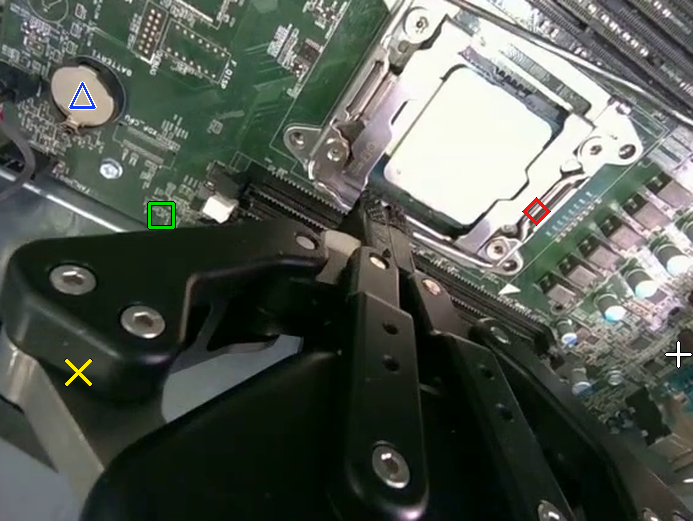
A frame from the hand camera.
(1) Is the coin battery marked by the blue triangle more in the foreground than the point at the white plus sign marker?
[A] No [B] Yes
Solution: B
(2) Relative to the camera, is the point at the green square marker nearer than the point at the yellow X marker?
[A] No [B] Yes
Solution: A
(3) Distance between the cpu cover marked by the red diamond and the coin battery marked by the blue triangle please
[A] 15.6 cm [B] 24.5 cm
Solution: A
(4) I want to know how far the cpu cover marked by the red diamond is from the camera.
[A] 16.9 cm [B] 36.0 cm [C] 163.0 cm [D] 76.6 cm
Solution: A
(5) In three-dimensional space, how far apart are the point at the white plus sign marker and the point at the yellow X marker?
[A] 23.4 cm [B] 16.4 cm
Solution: A
